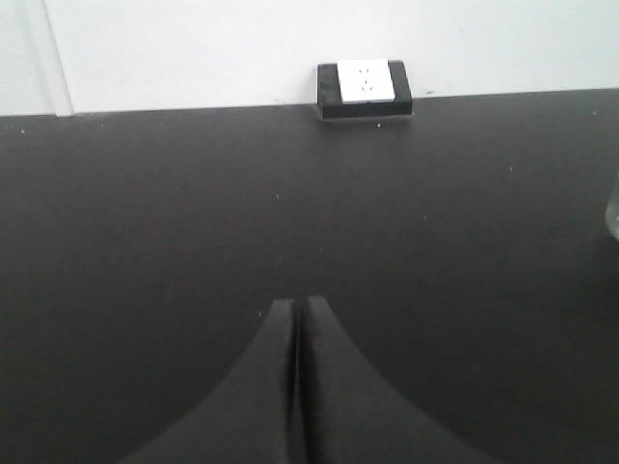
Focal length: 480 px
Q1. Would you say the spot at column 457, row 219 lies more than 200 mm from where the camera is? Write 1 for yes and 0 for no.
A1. 1

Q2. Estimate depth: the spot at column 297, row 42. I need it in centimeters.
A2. 79.5

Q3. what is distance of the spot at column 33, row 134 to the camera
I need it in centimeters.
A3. 73.3

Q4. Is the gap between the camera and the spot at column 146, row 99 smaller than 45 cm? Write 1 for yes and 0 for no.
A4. 0

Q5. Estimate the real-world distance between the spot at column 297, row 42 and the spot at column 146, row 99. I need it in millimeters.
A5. 277

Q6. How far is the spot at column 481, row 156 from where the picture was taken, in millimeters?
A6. 634

